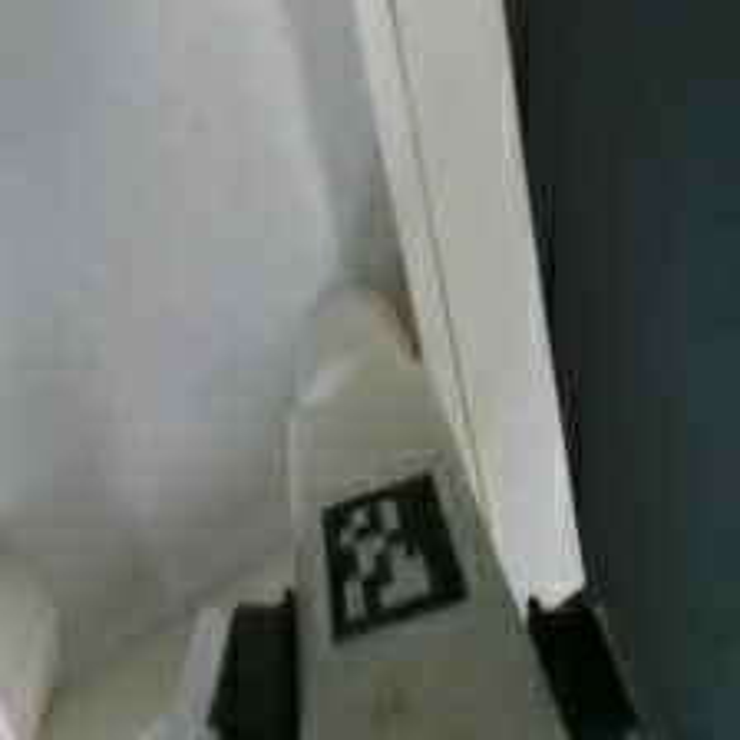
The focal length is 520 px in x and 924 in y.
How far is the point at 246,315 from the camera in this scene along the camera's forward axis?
0.473 feet

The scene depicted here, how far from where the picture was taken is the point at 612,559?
0.176 metres

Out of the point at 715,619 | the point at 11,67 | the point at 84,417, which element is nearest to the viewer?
the point at 11,67

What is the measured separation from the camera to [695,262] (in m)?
0.155

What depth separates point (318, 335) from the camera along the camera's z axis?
0.140 metres

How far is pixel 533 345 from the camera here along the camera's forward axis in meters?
0.124

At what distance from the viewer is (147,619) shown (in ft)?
0.532

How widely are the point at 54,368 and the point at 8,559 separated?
0.130ft

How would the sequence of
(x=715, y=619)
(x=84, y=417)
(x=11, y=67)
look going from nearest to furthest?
(x=11, y=67), (x=84, y=417), (x=715, y=619)

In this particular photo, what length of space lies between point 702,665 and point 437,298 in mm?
143

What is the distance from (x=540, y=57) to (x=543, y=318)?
4.2 cm

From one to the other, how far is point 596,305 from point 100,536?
0.498 ft

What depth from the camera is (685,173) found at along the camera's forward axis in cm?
14.8

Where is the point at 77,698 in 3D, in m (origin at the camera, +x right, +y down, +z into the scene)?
(-0.093, 0.059, 0.164)

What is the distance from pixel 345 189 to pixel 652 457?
0.110 meters

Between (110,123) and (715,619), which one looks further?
(715,619)

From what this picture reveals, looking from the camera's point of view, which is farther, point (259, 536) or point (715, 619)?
point (715, 619)

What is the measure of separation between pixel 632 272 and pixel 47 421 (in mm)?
169

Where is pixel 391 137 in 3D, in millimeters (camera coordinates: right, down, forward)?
(3, -27, 111)

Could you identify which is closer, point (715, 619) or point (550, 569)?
point (550, 569)

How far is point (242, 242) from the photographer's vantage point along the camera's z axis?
14.0 cm

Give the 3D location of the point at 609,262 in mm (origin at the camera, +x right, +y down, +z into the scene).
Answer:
(68, -17, 152)

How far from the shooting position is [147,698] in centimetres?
15.6
